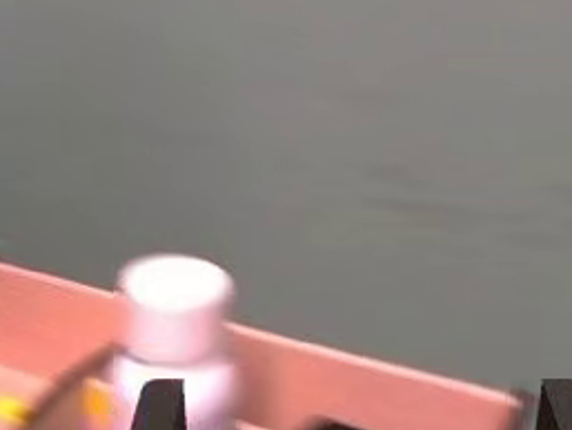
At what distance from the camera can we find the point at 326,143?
0.506m

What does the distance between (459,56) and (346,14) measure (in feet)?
0.225

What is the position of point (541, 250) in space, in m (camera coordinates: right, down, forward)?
(0.137, 0.019, 0.466)

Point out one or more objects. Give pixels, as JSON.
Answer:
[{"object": "white bottle", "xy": [174, 366]}]

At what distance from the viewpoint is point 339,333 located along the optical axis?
534 millimetres

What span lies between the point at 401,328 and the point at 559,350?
0.090 m

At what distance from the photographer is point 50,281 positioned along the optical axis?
0.433 meters

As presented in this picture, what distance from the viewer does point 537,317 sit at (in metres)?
0.477

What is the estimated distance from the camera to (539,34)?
0.435 m

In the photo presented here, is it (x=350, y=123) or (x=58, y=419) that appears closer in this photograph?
(x=58, y=419)

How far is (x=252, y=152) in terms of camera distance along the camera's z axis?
1.735 feet

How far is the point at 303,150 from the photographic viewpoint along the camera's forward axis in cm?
51.3

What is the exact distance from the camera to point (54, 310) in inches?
17.04

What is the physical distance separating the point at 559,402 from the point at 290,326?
1.302 feet

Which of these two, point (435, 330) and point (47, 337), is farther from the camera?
point (435, 330)

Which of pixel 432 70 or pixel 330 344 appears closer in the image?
pixel 432 70

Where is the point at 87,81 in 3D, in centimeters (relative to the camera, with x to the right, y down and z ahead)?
(-12.8, -8.8, 57.0)

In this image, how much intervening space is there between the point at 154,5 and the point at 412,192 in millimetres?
196
